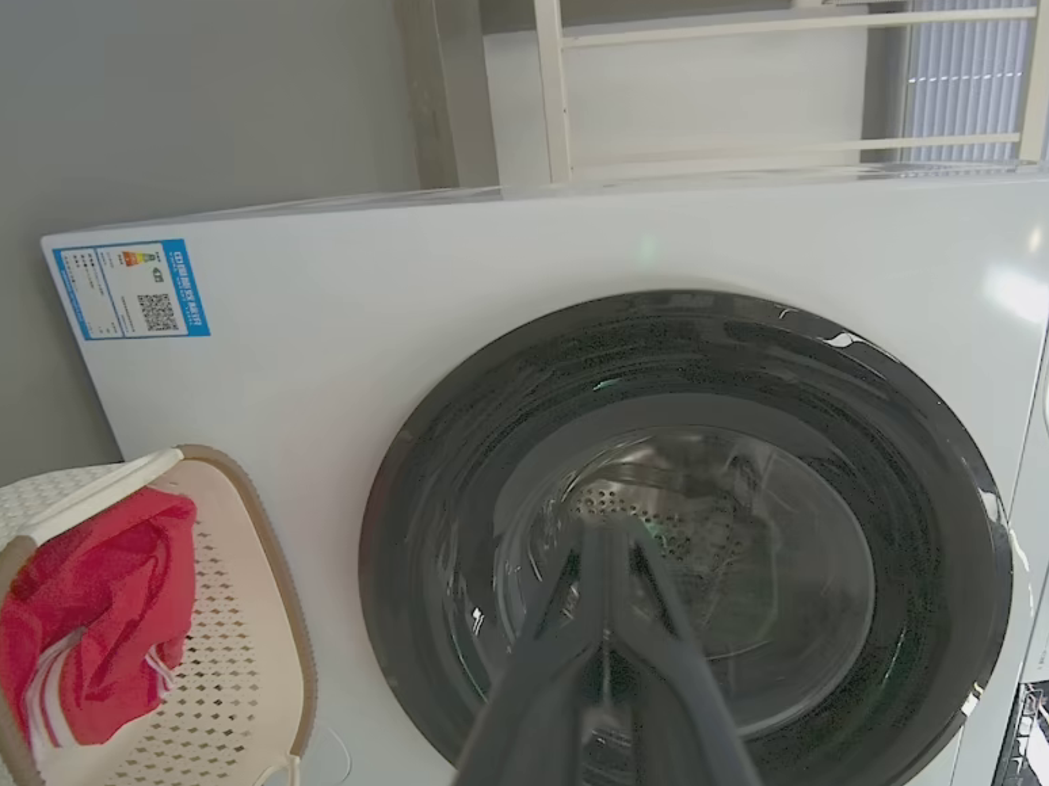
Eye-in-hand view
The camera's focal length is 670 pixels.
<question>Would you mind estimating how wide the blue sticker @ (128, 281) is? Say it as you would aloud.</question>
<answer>Sixty-three millimetres.</answer>
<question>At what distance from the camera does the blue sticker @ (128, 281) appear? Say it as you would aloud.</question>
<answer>Four hundred forty millimetres.</answer>
